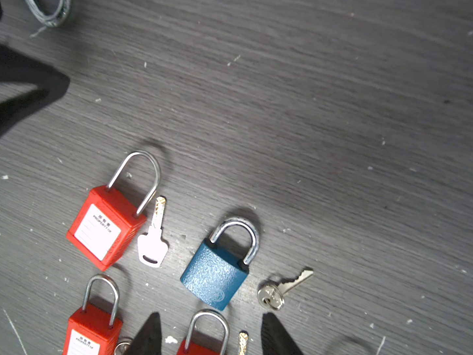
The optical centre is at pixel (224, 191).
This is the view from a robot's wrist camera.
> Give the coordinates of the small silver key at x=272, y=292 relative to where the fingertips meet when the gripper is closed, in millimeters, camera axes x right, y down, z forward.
(41, 12, 59)
